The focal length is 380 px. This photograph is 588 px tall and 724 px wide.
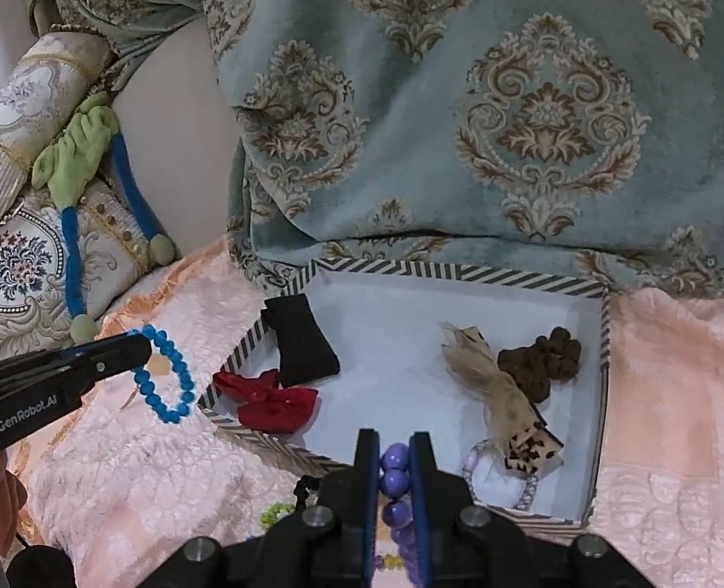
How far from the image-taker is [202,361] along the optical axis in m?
0.426

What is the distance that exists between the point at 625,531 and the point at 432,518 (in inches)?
7.85

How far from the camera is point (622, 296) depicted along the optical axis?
29.7 cm

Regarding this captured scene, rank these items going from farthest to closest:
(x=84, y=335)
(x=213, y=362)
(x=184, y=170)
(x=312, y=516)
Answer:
(x=184, y=170), (x=84, y=335), (x=213, y=362), (x=312, y=516)

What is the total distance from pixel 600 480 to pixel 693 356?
156 mm

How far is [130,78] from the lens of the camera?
2.221 feet

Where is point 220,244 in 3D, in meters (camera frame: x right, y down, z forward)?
(-0.279, -0.102, 0.712)

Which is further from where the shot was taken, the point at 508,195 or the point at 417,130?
the point at 417,130

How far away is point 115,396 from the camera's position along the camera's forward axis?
42.5 cm

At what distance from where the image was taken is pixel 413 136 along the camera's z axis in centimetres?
41.6

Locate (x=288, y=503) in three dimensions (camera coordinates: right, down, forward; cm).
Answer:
(-5.8, 15.5, 25.1)

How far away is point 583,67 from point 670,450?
0.368m

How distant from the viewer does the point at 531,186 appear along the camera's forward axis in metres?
0.359

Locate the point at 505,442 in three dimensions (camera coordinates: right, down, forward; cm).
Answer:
(9.3, 9.5, 22.0)

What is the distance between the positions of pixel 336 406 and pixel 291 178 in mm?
306

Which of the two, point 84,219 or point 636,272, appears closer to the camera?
point 636,272

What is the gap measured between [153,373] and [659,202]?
2.070 feet

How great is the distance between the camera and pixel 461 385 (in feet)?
0.980

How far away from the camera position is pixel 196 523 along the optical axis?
249 millimetres

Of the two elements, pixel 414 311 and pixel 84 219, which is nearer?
pixel 414 311

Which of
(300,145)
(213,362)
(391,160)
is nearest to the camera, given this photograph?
(213,362)

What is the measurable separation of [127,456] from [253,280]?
30.4 centimetres

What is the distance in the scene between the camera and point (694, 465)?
0.171m
